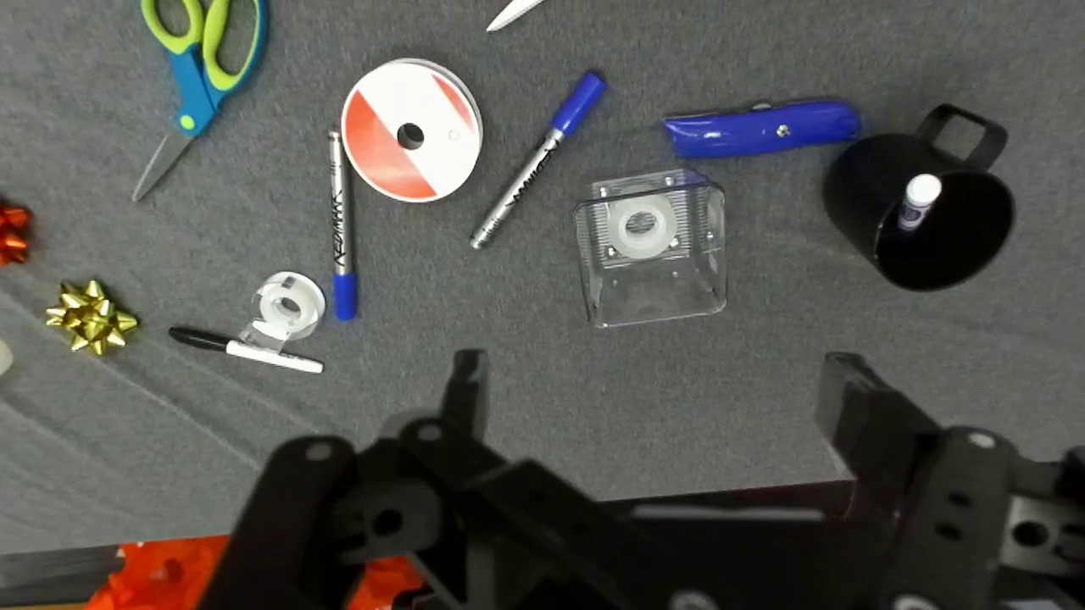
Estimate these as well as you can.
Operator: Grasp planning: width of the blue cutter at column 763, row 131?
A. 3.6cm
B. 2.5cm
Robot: A.
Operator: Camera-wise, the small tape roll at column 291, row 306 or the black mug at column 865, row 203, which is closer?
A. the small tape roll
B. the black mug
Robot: B.
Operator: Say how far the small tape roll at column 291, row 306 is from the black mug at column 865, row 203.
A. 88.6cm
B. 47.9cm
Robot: B.
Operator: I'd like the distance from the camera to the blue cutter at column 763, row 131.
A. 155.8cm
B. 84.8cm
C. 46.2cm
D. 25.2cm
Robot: C.
